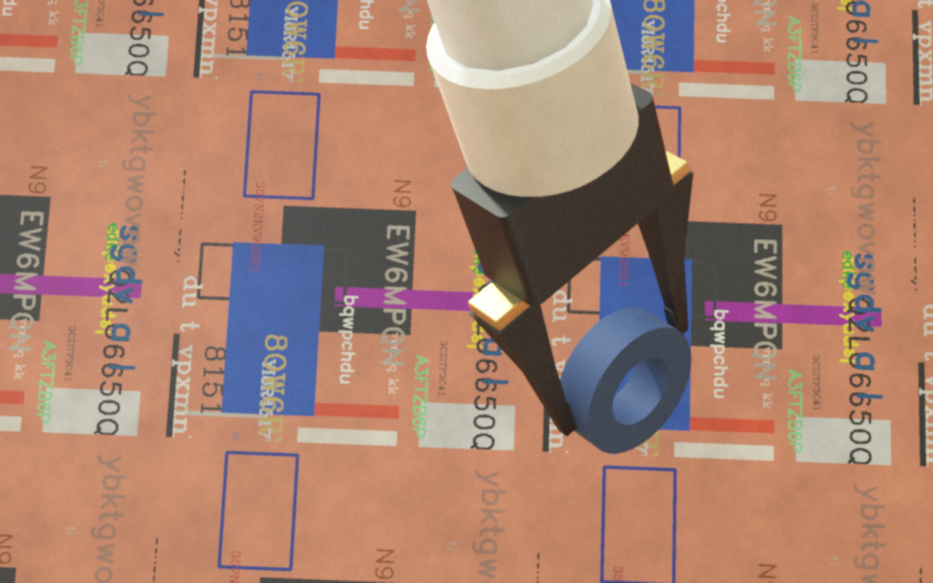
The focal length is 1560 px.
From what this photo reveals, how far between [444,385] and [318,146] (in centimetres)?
27.4

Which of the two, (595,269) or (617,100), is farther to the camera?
(595,269)

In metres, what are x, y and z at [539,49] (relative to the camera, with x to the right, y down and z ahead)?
(0.023, -0.078, 0.503)

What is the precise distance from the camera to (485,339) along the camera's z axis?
1538mm

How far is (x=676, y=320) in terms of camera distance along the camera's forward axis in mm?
658

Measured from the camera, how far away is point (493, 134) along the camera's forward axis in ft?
1.718

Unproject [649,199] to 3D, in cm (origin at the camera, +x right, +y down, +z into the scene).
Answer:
(6.9, -3.5, 58.7)

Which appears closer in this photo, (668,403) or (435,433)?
(668,403)

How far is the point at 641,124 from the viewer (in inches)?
22.24

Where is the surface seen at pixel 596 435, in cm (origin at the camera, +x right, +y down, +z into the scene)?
(5.4, 5.9, 64.5)

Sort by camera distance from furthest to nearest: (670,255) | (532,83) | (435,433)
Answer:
(435,433) > (670,255) > (532,83)

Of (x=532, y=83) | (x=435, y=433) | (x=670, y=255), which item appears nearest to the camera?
(x=532, y=83)

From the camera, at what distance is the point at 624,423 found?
657mm

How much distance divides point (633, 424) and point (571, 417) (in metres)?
0.034

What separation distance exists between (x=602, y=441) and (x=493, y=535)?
869 millimetres

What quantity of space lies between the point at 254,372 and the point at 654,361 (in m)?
0.916

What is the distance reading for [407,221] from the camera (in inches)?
61.47

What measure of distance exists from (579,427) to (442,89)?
179 millimetres

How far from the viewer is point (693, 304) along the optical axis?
5.071 ft

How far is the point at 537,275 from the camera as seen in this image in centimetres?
56.5

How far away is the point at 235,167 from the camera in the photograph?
1572 millimetres

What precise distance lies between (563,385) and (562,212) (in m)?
0.108

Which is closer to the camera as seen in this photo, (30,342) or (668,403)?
(668,403)
